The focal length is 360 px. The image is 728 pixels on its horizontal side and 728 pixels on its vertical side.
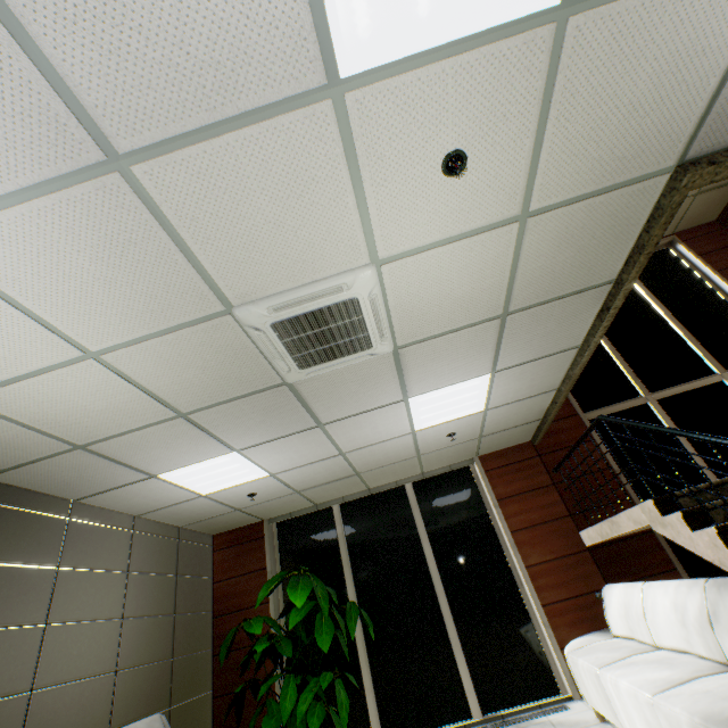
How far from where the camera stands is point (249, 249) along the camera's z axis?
2086 mm

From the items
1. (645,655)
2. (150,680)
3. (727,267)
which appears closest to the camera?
(645,655)

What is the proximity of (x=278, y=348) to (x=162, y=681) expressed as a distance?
195 inches

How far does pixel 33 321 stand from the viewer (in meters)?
2.14

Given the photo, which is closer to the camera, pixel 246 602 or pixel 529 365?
pixel 529 365

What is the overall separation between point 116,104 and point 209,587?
6.91m

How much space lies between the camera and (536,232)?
2.49 metres

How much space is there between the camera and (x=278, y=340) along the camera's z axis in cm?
269

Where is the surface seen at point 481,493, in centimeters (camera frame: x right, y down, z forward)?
(204, 224, 632)

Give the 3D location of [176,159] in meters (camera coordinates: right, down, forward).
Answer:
(-0.84, -0.92, 1.63)

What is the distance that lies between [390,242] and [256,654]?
5.29m

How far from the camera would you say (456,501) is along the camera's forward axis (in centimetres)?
635

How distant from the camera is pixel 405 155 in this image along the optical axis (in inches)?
73.0

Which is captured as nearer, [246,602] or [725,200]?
[246,602]

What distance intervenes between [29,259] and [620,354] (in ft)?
28.2

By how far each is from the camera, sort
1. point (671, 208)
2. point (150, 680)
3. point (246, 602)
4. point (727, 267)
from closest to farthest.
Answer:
point (671, 208) → point (150, 680) → point (246, 602) → point (727, 267)

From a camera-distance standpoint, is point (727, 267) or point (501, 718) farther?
point (727, 267)

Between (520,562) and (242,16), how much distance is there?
6.63 metres

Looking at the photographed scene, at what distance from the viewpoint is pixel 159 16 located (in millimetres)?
1267

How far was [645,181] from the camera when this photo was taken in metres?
2.35

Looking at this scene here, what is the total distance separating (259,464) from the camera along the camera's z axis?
15.0 ft

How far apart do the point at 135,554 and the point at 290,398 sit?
3.48m

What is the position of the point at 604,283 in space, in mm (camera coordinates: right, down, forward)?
(2095, -698, 3170)
